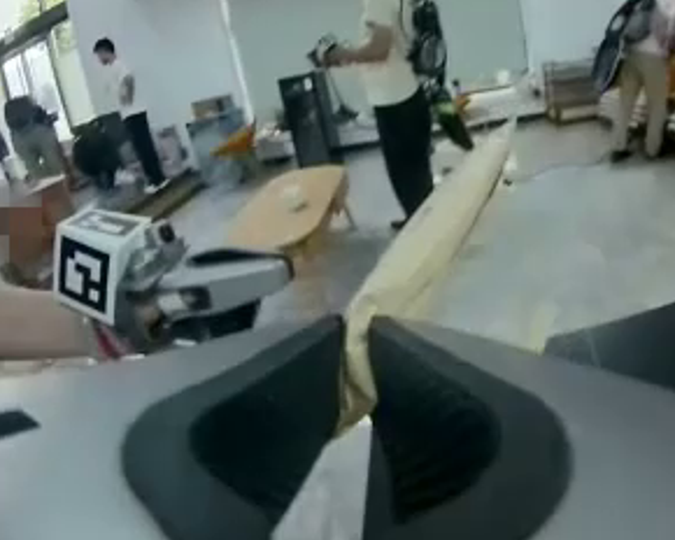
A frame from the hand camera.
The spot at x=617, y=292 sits 1.317 metres from the camera.
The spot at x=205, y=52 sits 3.431 metres from the camera.
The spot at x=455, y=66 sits 3.229 metres from the camera.
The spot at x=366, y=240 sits 2.211 metres from the camera.
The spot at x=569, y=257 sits 1.586 metres from the camera.
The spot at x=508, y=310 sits 1.493 metres from the camera.
